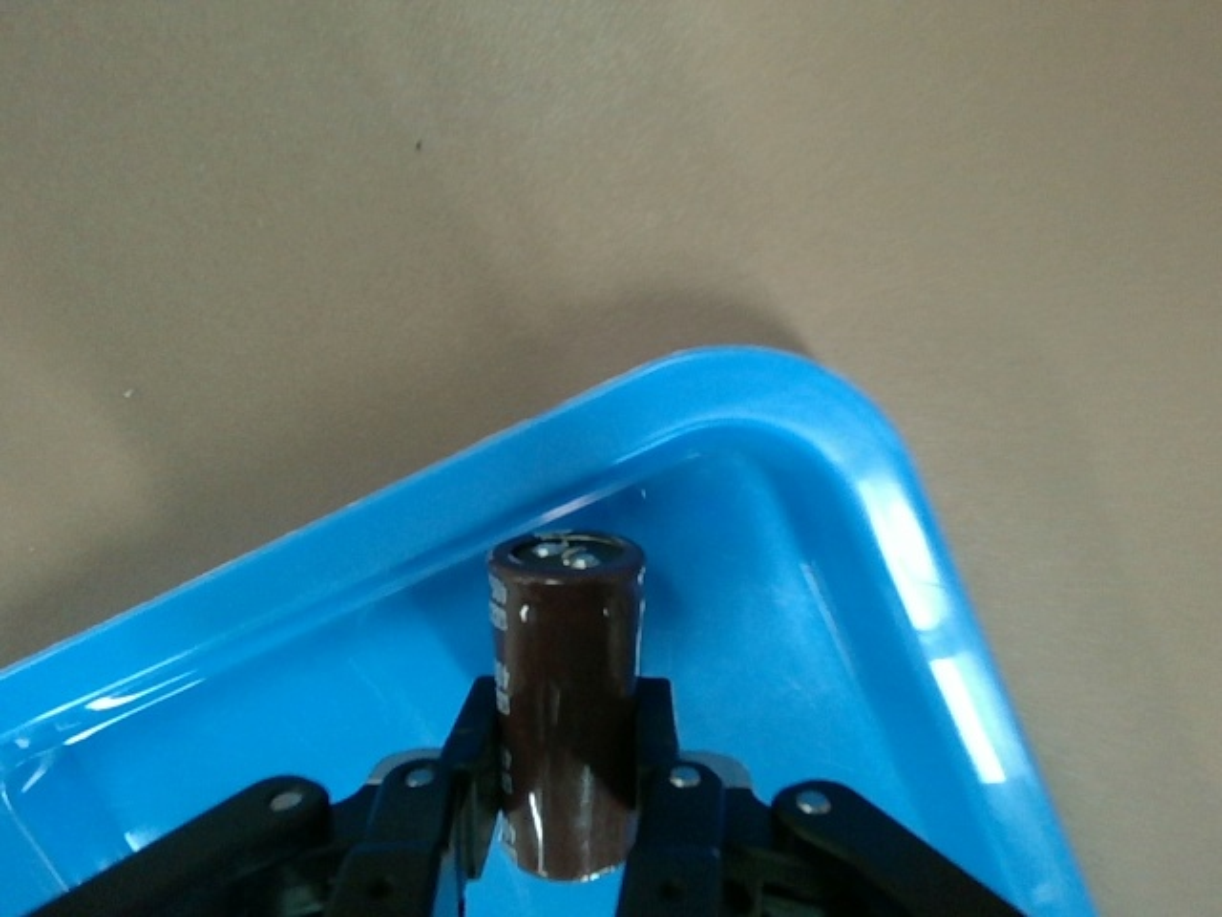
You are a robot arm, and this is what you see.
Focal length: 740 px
distance camera to the dark brown cylindrical capacitor = 5.2 inches
the dark brown cylindrical capacitor width, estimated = 1.0 inches
the dark brown cylindrical capacitor longest dimension = 2.6 inches
